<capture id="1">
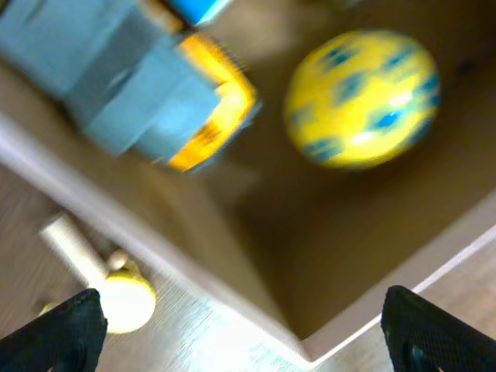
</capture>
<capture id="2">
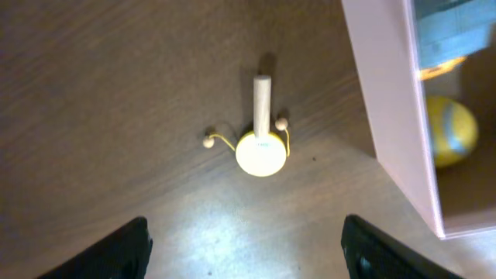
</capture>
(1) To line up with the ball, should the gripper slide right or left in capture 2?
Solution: Right.
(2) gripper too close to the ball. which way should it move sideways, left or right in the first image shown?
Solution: Left.
